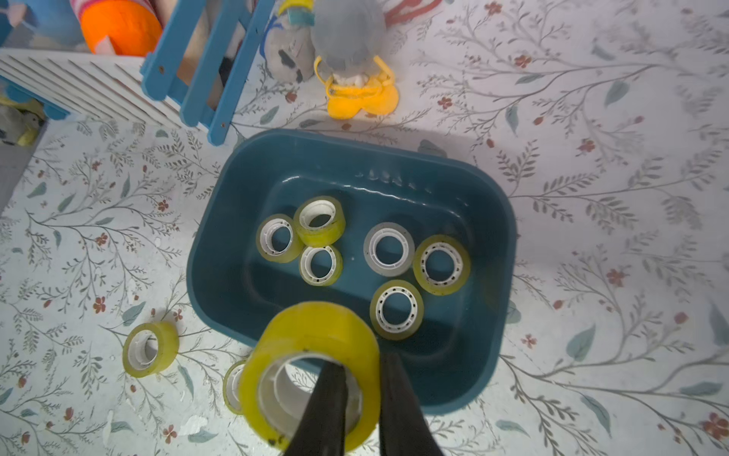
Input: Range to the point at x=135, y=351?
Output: 26 centimeters
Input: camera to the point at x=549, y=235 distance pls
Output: 23 centimeters
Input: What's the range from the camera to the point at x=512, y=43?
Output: 28 centimeters
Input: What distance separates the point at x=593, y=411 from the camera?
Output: 20 centimeters
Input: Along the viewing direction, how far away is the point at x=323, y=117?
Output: 30 centimeters
